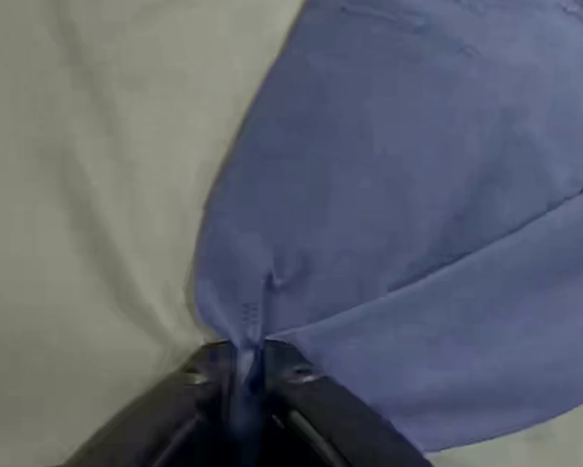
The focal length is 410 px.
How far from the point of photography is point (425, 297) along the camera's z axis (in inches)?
6.96

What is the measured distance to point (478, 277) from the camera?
0.18 metres

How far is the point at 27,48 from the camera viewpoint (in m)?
0.13

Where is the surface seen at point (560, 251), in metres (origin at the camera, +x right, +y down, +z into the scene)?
(0.146, 0.015, 0.197)

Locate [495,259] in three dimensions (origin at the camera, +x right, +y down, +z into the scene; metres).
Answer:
(0.099, 0.015, 0.189)

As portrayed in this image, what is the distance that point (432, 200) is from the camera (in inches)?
7.25

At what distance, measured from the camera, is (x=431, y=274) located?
0.18 metres

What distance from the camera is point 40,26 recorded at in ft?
0.43

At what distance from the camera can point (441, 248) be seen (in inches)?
7.22

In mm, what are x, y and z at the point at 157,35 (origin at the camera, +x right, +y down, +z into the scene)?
(-53, -79, 147)

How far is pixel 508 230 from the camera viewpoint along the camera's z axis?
7.67 inches

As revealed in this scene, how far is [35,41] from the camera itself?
130mm
